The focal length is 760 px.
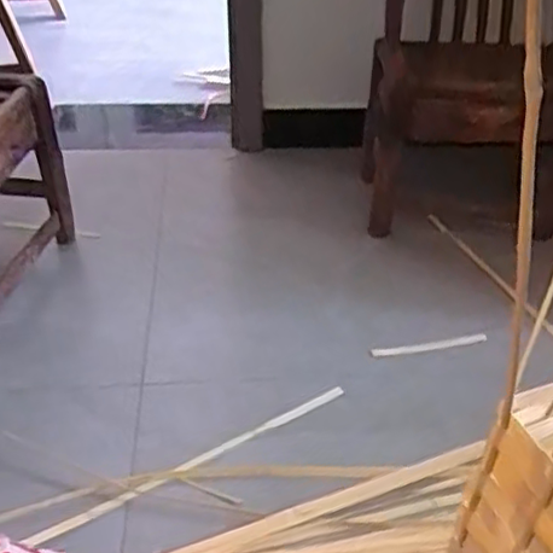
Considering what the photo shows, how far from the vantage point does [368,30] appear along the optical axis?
1881mm

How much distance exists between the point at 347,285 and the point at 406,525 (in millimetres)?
576

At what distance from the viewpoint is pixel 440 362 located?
120.5 cm

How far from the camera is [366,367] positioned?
1.216 m

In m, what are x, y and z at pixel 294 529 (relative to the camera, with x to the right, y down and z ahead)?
(0.023, 0.329, 0.959)

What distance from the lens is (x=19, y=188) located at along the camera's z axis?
152.5 centimetres

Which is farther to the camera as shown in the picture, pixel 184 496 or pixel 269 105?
pixel 269 105

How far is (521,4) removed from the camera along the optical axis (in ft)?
4.859

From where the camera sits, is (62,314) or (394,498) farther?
(62,314)

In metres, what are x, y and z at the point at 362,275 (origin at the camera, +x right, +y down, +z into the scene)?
(0.168, 0.001, 1.471)

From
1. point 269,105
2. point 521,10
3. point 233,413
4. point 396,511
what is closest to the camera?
point 396,511

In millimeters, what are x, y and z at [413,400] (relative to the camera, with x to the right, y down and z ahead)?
(209, 189, 1138)

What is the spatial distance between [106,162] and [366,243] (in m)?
0.784

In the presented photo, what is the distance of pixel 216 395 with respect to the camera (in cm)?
116.5

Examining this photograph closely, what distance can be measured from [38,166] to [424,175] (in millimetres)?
763

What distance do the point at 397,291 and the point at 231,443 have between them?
475 millimetres

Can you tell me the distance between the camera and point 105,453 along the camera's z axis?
1.097 metres

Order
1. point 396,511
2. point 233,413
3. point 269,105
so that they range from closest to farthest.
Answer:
point 396,511 < point 233,413 < point 269,105

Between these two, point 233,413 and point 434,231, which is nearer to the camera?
point 233,413

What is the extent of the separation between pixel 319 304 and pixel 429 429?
36.4 cm

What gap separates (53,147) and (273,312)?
523 millimetres

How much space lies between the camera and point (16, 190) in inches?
60.07

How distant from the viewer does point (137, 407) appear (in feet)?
3.830
